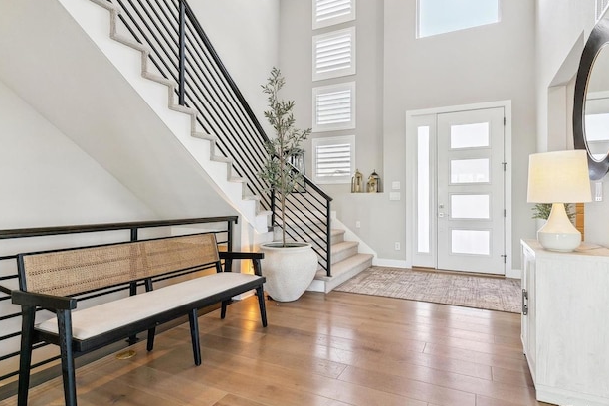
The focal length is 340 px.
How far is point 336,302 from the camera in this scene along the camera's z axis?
3.65 m

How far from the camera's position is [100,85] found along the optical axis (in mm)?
2522

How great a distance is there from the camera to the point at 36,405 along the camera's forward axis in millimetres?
1821

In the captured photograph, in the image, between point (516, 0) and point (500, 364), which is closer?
point (500, 364)

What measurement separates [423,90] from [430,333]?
3795 millimetres

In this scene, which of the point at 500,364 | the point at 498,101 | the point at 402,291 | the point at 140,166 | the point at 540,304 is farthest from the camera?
the point at 498,101

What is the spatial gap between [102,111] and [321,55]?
4.33 m

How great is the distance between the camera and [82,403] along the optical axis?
6.05 ft

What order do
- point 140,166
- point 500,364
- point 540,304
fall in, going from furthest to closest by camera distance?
point 140,166, point 500,364, point 540,304

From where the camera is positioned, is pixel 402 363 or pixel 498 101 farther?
pixel 498 101

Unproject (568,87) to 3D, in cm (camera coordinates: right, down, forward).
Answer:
(293, -129, 380)

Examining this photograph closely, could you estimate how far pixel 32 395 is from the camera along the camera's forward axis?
191cm

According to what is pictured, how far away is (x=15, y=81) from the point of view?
8.98 feet

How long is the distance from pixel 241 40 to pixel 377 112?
8.37ft

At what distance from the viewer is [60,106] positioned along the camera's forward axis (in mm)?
2866

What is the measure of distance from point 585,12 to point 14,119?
4.65m

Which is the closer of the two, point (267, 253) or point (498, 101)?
point (267, 253)

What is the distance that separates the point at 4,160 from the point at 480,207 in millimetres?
5401

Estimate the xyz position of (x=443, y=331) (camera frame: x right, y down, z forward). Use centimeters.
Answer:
(116, 108, 284)

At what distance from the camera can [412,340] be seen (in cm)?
265

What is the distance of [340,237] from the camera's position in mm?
5633

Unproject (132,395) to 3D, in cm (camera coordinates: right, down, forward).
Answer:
(-97, 109, 192)

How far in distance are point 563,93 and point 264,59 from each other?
4563 mm
